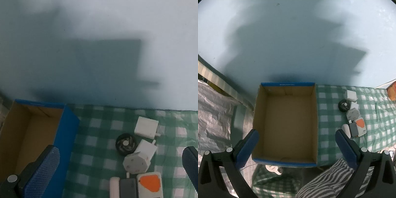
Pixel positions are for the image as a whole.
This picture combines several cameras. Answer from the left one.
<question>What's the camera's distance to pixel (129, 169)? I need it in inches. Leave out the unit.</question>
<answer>13.6</answer>
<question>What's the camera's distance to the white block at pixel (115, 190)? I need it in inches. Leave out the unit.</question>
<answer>12.3</answer>
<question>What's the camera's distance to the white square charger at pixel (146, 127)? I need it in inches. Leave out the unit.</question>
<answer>15.2</answer>
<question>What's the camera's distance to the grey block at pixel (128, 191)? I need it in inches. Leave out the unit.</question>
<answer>11.9</answer>
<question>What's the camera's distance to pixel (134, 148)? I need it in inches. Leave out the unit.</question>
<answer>14.5</answer>
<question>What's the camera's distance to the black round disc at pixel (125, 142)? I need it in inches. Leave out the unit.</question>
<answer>15.0</answer>
